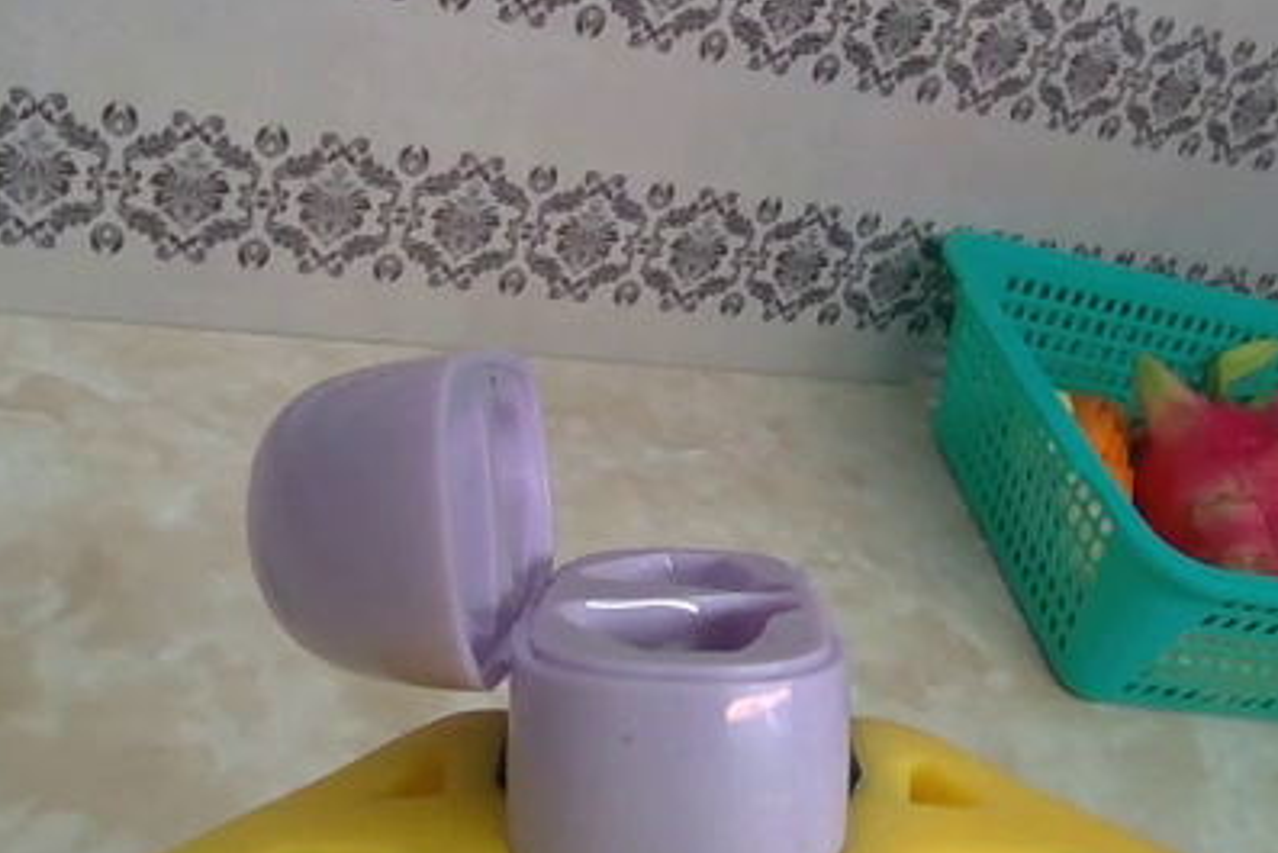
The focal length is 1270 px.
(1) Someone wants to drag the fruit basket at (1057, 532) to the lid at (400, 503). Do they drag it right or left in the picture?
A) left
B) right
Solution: A
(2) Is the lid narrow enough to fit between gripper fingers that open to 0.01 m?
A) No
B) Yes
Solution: A
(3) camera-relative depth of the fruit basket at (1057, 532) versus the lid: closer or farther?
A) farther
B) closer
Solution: A
